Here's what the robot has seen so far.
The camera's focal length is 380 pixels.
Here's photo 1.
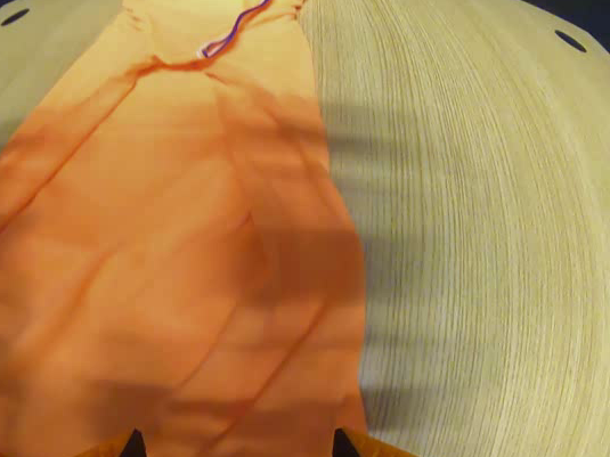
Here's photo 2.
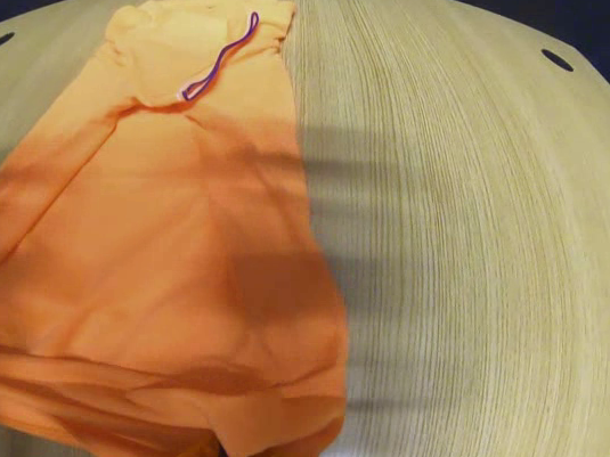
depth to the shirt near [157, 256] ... 177 mm
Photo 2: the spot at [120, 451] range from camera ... 121 mm
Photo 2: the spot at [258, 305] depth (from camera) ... 166 mm
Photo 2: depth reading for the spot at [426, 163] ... 235 mm
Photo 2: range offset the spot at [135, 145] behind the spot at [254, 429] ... 92 mm
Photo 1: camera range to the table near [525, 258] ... 188 mm
